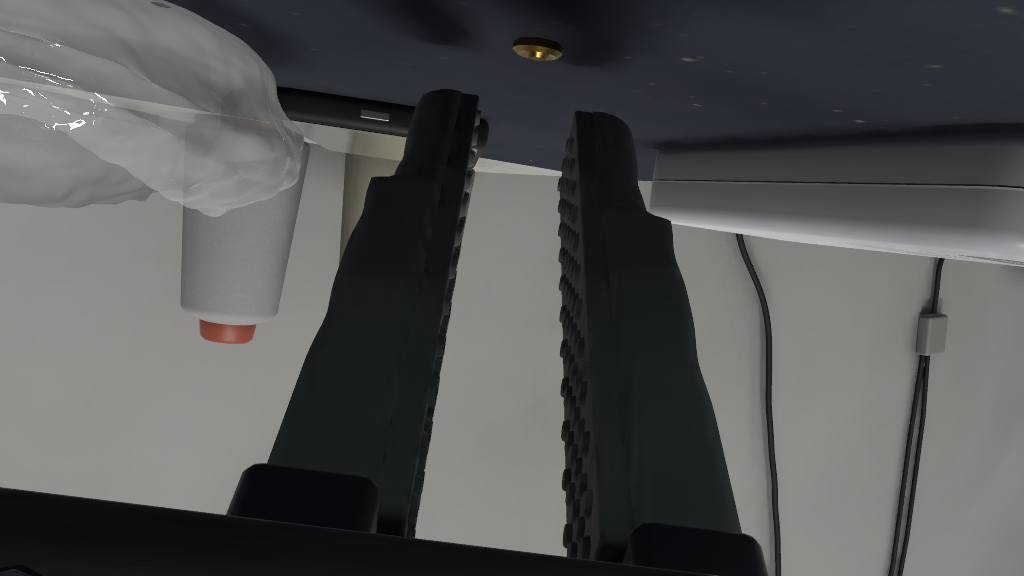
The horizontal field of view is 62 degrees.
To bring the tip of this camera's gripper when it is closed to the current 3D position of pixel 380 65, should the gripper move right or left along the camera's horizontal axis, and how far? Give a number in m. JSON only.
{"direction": "left", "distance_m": 0.035}

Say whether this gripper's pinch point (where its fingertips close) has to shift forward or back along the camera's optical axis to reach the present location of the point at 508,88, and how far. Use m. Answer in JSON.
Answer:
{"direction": "forward", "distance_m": 0.057}

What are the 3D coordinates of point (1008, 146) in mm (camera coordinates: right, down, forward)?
(102, -29, 175)

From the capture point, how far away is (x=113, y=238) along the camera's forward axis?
567mm

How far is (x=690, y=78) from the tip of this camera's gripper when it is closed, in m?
0.040

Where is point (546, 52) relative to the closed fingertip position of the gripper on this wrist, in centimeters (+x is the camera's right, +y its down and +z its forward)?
(0.5, -1.5, -0.7)

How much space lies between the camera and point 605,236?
124 millimetres

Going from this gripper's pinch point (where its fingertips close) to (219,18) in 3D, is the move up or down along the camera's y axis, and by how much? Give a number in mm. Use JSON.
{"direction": "up", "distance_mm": 29}

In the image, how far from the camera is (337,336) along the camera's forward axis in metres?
0.097

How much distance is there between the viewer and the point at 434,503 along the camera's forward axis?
2.391 feet

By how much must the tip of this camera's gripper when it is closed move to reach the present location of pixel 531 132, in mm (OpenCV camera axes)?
(6, -30, 156)

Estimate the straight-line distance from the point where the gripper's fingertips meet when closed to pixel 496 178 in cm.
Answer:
55.5

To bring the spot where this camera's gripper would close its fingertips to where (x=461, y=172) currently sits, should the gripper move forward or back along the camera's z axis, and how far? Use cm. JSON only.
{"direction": "back", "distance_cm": 3.2}

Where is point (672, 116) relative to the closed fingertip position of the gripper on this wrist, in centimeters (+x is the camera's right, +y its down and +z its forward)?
(4.2, -1.8, 6.6)

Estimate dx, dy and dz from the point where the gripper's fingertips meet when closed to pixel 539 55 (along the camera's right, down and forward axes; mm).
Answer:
(3, -15, -5)

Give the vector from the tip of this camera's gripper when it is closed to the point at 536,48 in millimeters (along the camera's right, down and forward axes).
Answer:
(3, -16, -8)

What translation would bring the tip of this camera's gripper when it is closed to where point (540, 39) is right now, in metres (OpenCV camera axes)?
(0.004, -0.018, -0.008)
